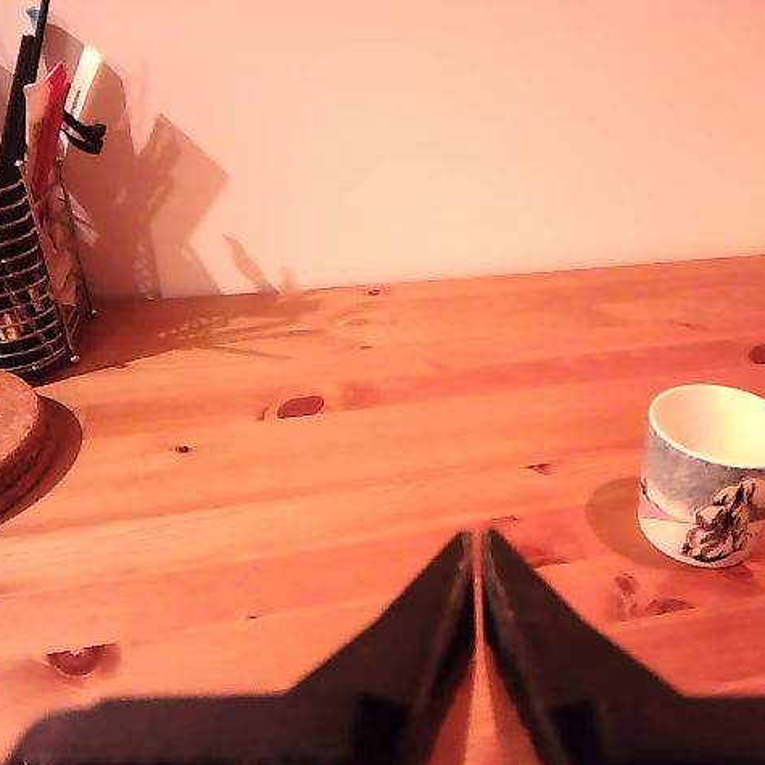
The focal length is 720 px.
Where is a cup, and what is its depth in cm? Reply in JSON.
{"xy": [725, 506], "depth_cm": 40.2}
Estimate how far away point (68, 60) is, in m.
0.564
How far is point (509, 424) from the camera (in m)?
0.550
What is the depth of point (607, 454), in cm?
52.3
